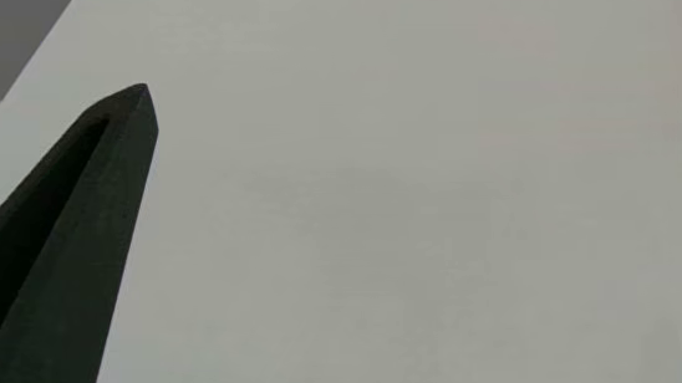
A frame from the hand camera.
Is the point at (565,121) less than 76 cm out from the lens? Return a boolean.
True
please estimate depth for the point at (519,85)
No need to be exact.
47 cm
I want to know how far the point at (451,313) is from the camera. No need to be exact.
35 cm
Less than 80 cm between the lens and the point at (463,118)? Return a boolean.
True
